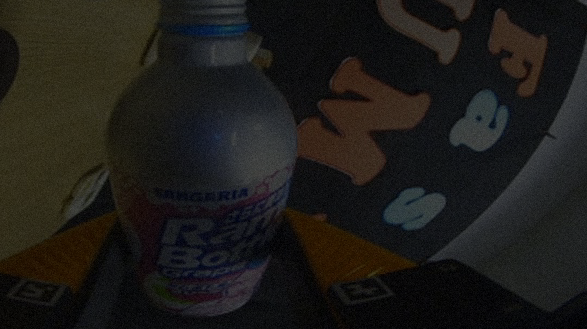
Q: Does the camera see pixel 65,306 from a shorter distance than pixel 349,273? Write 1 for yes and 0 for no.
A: 1
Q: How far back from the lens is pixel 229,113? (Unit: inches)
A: Around 3.8 inches
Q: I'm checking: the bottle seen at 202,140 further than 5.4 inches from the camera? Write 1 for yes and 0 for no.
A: 0
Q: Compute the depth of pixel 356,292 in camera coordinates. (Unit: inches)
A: Around 3.6 inches
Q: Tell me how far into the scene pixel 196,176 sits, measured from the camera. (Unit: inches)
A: Around 3.8 inches
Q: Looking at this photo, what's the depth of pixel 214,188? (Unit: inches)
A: Around 4.0 inches
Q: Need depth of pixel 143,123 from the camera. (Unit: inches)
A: Around 3.7 inches
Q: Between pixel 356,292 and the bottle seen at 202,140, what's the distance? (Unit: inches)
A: Around 2.6 inches
